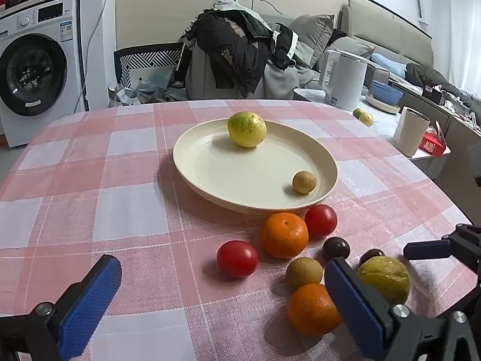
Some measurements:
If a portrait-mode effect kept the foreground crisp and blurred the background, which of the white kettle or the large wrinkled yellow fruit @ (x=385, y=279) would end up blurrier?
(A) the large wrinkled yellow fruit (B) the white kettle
B
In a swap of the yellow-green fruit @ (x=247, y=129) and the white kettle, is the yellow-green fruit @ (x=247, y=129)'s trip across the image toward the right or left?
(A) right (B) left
A
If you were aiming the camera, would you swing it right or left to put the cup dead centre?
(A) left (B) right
B
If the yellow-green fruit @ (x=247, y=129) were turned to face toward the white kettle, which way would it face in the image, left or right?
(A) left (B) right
B
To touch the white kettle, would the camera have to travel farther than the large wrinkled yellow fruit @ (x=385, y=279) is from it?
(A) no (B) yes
B
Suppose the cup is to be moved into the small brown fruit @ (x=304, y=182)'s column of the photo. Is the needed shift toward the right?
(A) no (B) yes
A
